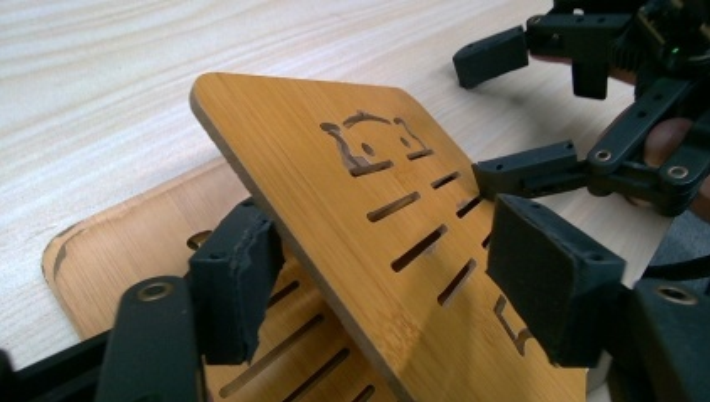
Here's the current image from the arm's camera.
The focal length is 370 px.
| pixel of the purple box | purple box not visible |
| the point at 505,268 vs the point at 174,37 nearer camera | the point at 505,268 |
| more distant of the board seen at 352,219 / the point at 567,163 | the point at 567,163 |
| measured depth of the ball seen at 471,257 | no ball in this image |
